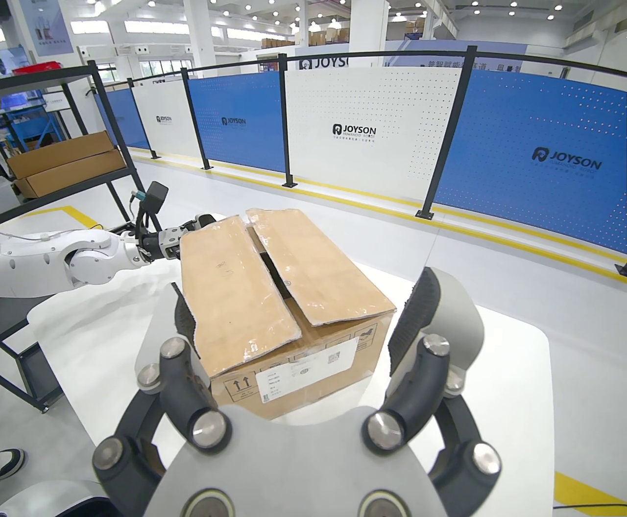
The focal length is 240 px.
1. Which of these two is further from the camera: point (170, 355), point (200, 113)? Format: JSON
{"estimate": "point (200, 113)"}
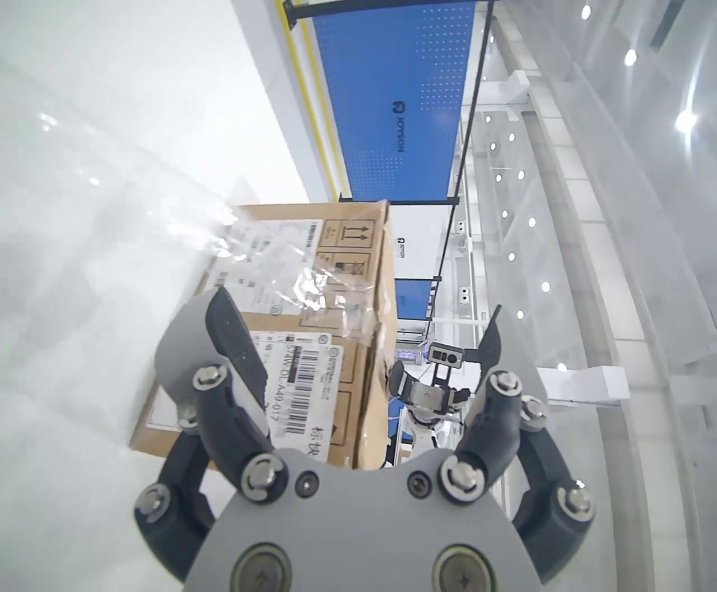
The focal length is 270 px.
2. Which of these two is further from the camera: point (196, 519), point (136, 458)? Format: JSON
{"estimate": "point (136, 458)"}
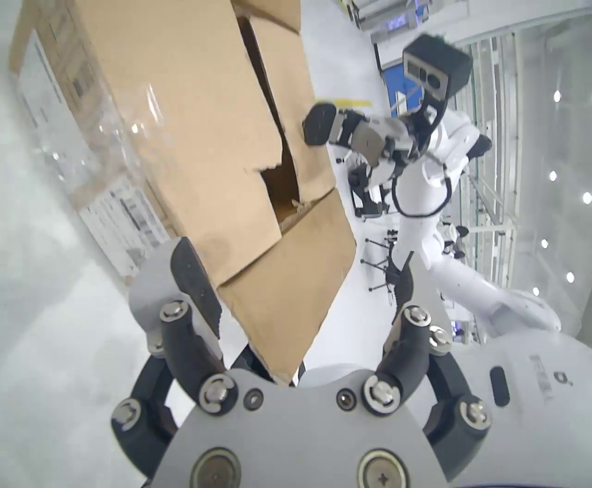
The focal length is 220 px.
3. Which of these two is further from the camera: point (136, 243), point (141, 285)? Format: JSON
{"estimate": "point (136, 243)"}
